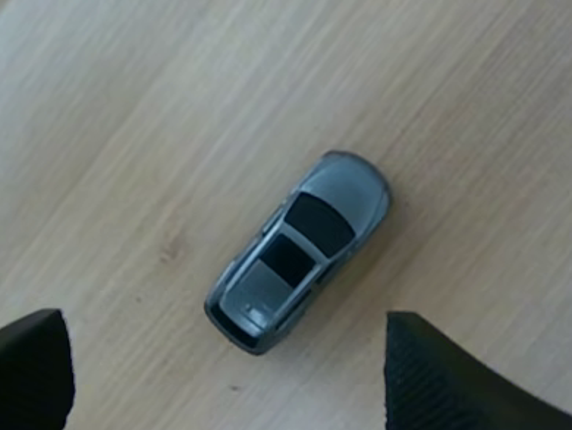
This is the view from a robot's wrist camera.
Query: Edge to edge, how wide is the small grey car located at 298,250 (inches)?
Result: 0.9 inches
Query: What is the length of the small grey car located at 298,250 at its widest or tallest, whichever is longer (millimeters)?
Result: 65 millimeters
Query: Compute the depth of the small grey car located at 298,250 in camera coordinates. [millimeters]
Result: 161 millimeters
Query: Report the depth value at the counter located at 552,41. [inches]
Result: 6.9 inches
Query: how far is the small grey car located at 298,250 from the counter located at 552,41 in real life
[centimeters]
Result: 10.1 centimeters
